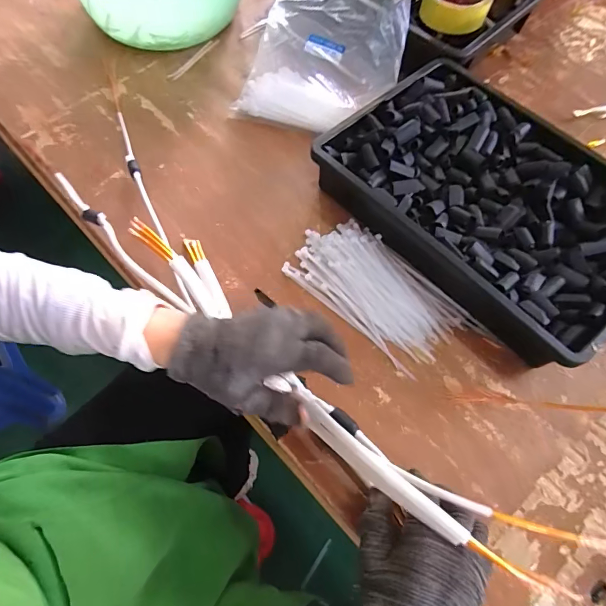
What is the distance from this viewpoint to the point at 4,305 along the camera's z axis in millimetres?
293

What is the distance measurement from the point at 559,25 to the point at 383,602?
88.4cm

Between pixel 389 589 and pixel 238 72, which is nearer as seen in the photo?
pixel 389 589

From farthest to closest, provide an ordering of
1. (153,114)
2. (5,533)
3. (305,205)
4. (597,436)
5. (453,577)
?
(153,114)
(305,205)
(597,436)
(5,533)
(453,577)

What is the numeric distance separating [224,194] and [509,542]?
19.99 inches

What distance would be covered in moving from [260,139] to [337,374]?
40.5 cm

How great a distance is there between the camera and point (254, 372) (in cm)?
29.3

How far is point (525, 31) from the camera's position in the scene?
29.37 inches

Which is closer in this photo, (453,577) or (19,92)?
(453,577)

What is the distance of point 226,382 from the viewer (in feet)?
0.969

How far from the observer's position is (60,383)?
1070mm

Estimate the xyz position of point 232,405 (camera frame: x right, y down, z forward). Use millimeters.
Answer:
(-56, 82, 300)

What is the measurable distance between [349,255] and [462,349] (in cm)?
16.6

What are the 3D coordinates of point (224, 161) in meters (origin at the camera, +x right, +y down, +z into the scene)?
(-0.112, -0.189, 0.568)

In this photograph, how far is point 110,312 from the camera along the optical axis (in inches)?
11.99

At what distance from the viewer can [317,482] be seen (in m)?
0.373

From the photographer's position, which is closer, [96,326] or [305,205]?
[96,326]

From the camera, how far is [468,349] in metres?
0.459

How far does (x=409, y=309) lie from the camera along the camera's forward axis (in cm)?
47.2

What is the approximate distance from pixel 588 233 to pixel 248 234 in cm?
37.9

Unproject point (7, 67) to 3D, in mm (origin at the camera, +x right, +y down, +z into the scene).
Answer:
(-450, -350, 606)

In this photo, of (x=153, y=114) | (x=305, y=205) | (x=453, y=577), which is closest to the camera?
(x=453, y=577)

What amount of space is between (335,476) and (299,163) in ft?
1.329
